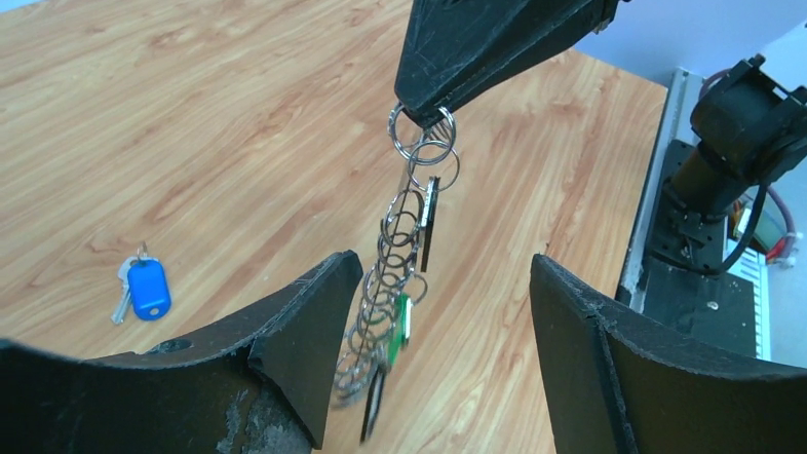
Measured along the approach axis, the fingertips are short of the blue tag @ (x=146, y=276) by 0.079 metres.
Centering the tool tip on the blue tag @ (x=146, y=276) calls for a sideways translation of 0.210 metres left.
